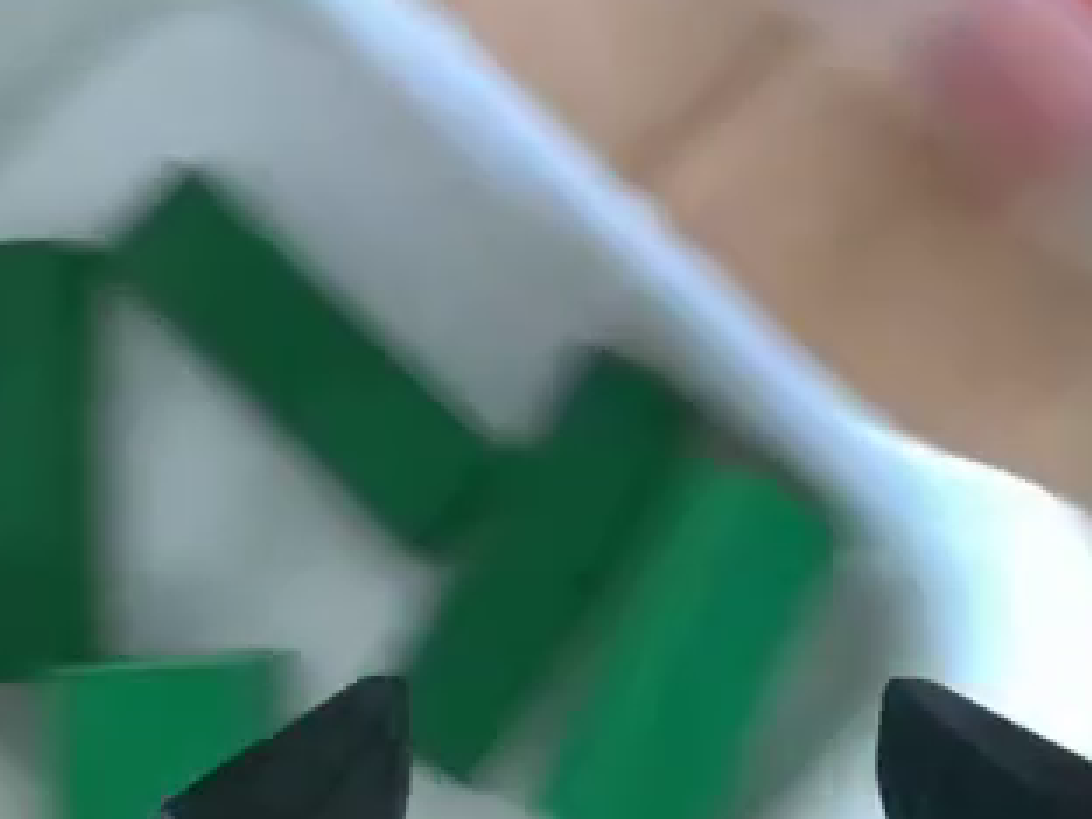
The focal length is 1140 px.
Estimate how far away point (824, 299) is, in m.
0.205
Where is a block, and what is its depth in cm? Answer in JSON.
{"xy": [19, 285], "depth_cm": 19.4}
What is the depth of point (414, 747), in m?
0.185
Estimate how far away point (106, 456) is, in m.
0.200
